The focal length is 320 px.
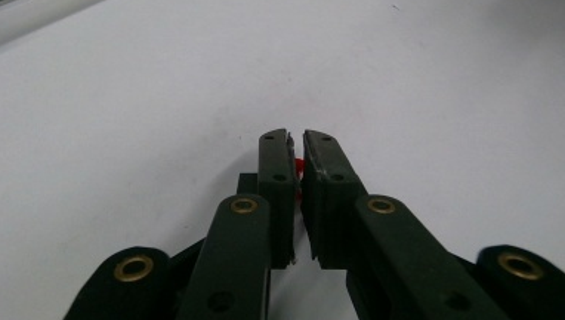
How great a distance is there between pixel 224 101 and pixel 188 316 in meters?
0.09

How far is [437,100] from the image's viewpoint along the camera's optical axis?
0.15 meters

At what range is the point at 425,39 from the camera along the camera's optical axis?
0.544ft

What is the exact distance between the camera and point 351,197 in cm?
7.7

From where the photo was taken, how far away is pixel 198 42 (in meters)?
0.14

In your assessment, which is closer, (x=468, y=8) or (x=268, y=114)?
(x=268, y=114)

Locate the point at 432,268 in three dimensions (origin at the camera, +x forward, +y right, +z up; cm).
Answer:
(5.4, 2.5, -1.8)

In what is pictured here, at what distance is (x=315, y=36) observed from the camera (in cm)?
15.3

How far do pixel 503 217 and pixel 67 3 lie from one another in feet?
0.65

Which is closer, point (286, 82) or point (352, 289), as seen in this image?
point (352, 289)

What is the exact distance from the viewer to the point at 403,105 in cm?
14.1

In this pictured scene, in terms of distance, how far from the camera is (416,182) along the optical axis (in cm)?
12.4

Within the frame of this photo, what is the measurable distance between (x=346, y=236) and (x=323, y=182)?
14 millimetres

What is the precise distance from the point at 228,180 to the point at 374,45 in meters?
0.10

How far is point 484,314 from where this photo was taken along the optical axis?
4.6 cm

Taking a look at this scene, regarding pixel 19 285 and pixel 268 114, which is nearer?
pixel 19 285

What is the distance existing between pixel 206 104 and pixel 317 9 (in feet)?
0.27

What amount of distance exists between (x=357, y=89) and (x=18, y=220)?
0.13 m

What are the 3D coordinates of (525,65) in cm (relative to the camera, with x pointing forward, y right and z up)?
(17.0, 12.8, 4.9)

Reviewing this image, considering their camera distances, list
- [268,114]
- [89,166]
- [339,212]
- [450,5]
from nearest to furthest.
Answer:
[339,212], [89,166], [268,114], [450,5]

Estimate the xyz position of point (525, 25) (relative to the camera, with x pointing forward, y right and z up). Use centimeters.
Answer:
(18.7, 14.1, 7.8)

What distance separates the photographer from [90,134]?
110mm

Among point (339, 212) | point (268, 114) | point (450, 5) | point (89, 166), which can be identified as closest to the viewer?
point (339, 212)
